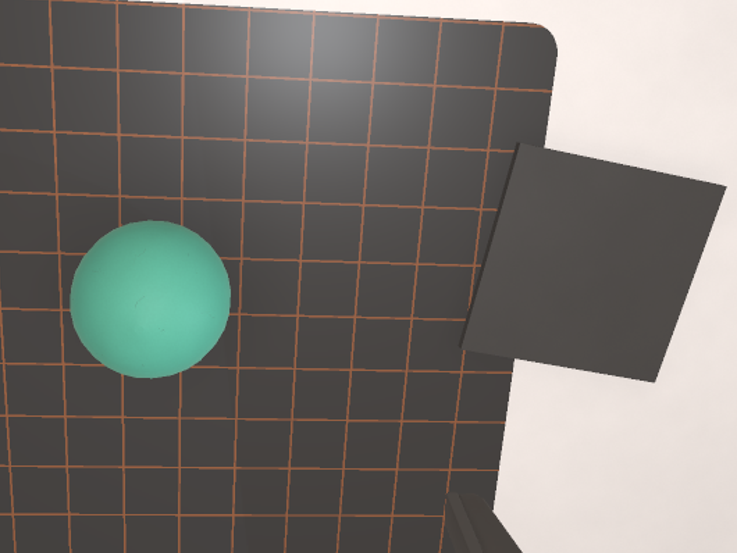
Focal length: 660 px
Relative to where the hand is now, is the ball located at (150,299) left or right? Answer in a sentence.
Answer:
In the photo, the ball located at (150,299) is found to the left of the gripper.
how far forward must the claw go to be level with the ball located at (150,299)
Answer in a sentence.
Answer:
The forward offset of the ball located at (150,299) from the gripper's fingertips along the tool axis is 14.3 centimetres.
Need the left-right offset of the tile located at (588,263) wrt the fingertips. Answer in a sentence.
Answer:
For the fingers to line up with the tile located at (588,263), the hand should shift 15.7 centimetres to the right.
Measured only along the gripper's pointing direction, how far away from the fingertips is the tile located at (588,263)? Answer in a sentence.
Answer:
Along the tool axis, the tile located at (588,263) sits beyond the tool tip by 20.7 centimetres.
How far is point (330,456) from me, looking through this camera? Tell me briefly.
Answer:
In camera coordinates, point (330,456) has a depth of 33.1 centimetres.
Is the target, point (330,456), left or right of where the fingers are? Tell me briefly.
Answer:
In this image, point (330,456) sits on the gripper's right.
